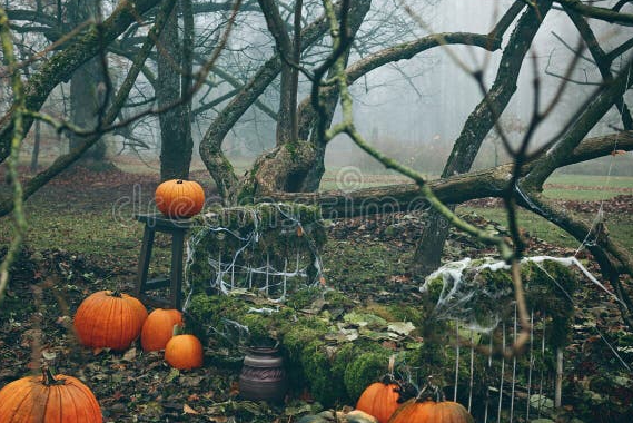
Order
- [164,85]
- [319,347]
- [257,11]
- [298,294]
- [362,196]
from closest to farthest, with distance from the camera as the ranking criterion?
[319,347]
[298,294]
[362,196]
[164,85]
[257,11]

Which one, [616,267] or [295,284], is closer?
[616,267]

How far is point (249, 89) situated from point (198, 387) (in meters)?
5.53

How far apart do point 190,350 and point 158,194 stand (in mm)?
2305

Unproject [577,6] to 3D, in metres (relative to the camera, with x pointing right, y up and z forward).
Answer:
(1.34, 1.05, 3.32)

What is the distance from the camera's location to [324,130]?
212 cm

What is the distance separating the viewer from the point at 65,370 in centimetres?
565

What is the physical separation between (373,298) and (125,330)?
3.24 metres

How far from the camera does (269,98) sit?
104 feet

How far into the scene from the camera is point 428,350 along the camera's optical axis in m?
4.54

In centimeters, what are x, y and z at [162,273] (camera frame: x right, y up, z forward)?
(-225, -90, 922)

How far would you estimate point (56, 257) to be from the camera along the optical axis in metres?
8.37

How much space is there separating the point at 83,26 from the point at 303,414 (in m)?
3.70

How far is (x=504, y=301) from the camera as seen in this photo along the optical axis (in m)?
4.67

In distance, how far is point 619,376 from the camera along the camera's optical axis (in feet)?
17.5

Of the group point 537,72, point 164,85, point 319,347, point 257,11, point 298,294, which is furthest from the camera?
point 257,11

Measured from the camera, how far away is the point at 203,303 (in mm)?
6220

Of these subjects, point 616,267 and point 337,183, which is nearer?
point 616,267

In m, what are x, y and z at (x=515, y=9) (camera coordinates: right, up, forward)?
(2.69, 2.74, 8.72)

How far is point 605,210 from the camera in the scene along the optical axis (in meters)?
16.4

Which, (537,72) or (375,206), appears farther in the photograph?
(375,206)

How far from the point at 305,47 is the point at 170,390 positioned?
20.4ft

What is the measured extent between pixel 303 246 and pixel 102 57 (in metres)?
5.24
